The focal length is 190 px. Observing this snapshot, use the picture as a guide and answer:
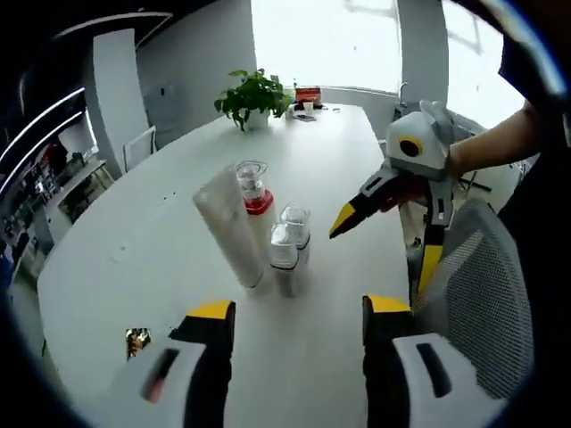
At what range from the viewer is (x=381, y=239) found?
322mm

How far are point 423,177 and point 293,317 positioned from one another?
0.814 ft

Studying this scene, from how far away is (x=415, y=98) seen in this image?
61.87 inches

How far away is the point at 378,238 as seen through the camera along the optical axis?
32.4 cm

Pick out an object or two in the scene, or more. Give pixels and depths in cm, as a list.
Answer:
- long white oval table [161,241]: 34.5 cm
- potted plant [254,94]: 75.7 cm

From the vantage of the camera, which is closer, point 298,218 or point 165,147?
point 298,218

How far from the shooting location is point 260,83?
0.758 meters

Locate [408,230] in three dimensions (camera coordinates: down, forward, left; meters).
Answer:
(0.148, 1.381, -1.020)

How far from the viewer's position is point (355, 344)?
7.45 inches

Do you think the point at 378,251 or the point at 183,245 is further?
the point at 183,245

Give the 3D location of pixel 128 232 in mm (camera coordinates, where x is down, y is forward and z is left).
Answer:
(52, 371, 439)

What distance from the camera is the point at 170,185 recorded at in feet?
1.752

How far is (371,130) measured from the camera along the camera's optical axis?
86.6cm

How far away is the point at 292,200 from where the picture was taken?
42.8 cm

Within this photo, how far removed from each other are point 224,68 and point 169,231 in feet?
8.609

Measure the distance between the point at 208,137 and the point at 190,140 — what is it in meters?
0.138

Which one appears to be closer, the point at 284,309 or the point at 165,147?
the point at 284,309
